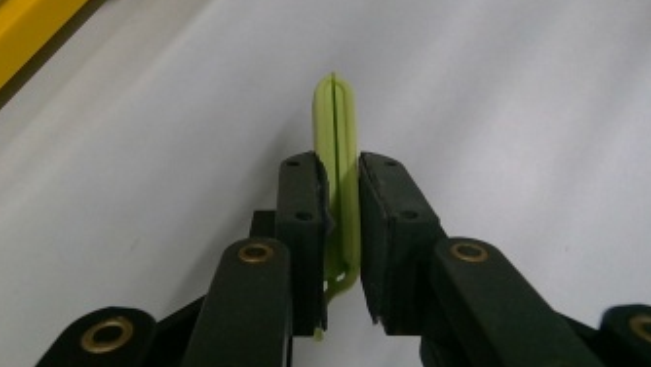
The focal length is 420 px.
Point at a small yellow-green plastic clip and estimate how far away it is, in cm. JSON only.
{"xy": [334, 110], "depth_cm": 9.8}
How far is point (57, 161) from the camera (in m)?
0.153
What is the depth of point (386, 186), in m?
0.088
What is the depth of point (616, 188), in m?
0.146
